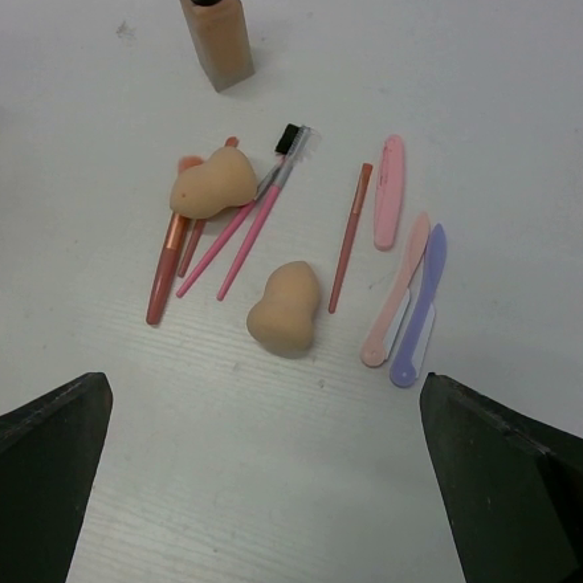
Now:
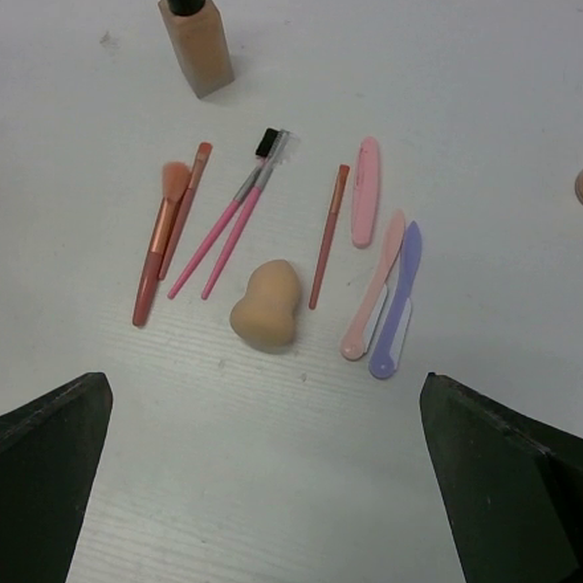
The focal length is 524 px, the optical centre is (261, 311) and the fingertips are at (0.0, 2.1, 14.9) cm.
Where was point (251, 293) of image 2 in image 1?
[269, 296]
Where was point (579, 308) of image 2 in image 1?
out of view
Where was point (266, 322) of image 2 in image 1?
[284, 326]
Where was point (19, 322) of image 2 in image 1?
[29, 320]
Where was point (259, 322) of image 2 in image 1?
[277, 326]
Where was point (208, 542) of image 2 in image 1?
[220, 551]
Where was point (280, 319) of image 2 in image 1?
[298, 324]
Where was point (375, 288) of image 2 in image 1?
[397, 292]
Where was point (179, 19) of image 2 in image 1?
[199, 9]
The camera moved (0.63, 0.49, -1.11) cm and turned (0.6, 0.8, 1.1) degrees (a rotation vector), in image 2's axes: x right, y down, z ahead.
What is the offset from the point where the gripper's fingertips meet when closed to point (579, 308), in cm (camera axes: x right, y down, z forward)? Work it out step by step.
Match in image 1: out of view, so can't triangulate
Estimated depth ~ 31.8 cm
Right of the camera ~ 19.5 cm
Down from the camera ~ -0.2 cm
Offset = (right, down, depth) - fingertips = (19.5, -0.2, 31.8) - (0.0, 2.1, 14.9) = (19.5, -2.3, 16.9) cm
Between the fingers? no
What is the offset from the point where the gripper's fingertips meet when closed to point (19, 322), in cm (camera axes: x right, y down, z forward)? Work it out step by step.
Match in image 1: (29, 320)
Lens distortion: small
Without the rotation = (29, 320) rotated by (-0.6, -0.8, -1.1) degrees = (20, 330)
Parallax in y = 330 - 322 = 8 px, too small to triangulate
Estimated depth ~ 35.4 cm
Right of the camera ~ -16.5 cm
Down from the camera ~ 0.7 cm
Offset = (right, down, depth) - fingertips = (-16.5, 0.7, 35.4) - (0.0, 2.1, 14.9) = (-16.5, -1.4, 20.5) cm
Between the fingers? no
